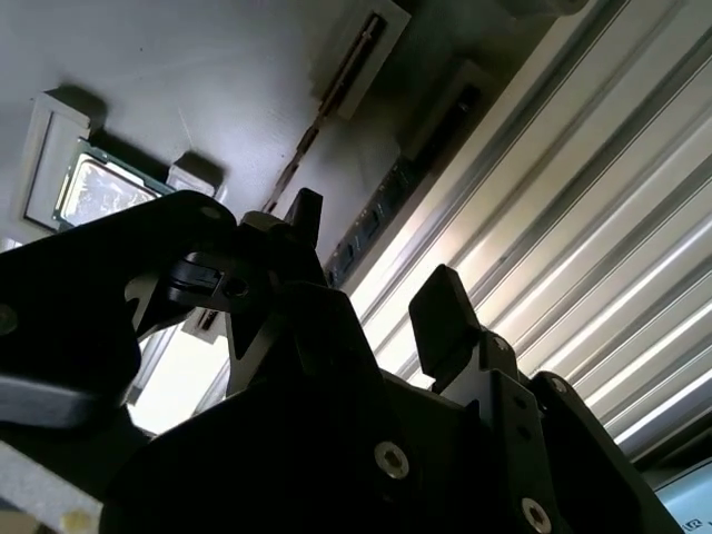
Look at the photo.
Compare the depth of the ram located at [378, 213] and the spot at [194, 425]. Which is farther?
The ram located at [378, 213]
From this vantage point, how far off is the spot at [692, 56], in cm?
15.7 cm
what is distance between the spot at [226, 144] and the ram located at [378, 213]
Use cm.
6.4 cm
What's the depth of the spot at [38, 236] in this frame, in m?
0.182 m
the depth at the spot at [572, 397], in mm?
108 mm
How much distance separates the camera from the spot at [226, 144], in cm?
16.7 cm
